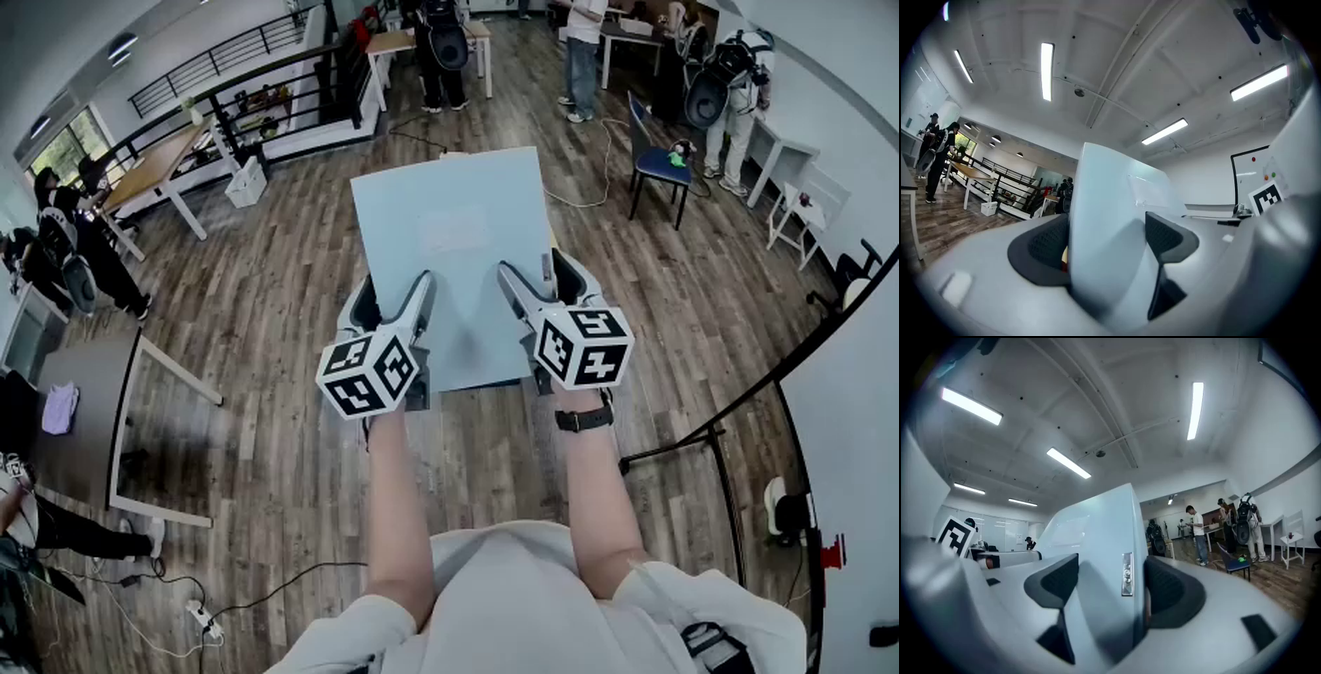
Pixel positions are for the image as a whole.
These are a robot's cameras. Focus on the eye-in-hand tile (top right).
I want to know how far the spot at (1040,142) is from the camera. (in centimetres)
The depth is 267.0 cm.
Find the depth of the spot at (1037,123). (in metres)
Roughly 2.689 m from the viewpoint.
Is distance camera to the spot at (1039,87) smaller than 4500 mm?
yes
